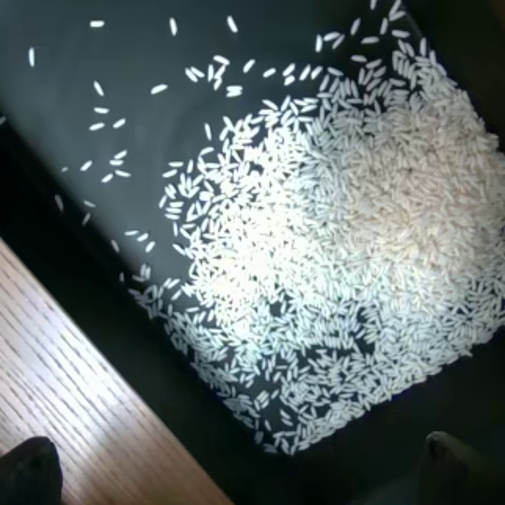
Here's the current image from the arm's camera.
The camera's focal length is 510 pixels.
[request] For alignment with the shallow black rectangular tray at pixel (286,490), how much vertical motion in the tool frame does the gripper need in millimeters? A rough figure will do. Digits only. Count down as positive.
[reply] +127
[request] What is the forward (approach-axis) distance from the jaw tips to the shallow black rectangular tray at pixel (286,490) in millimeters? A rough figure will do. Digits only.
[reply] 107
